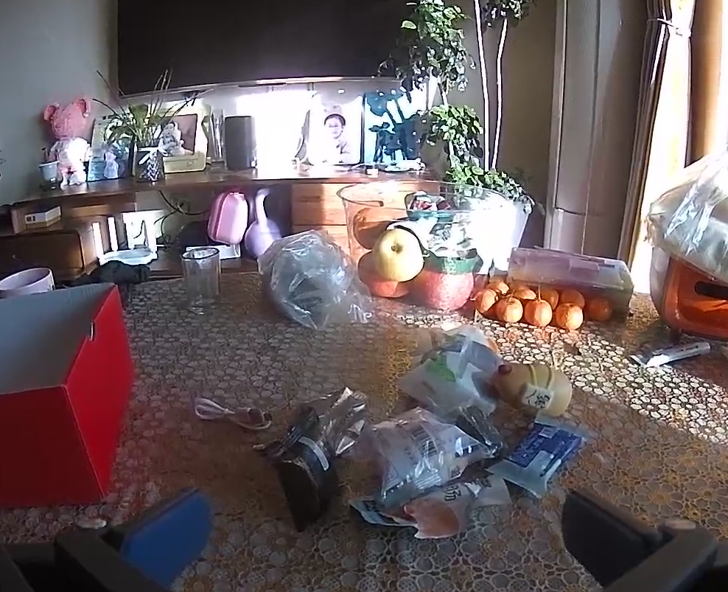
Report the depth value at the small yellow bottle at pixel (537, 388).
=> 45.7 centimetres
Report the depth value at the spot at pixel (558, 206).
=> 183.4 centimetres
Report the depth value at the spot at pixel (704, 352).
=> 59.8 centimetres
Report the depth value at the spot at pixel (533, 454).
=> 41.0 centimetres
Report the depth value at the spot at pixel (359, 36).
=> 187.7 centimetres
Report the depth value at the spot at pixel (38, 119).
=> 203.9 centimetres
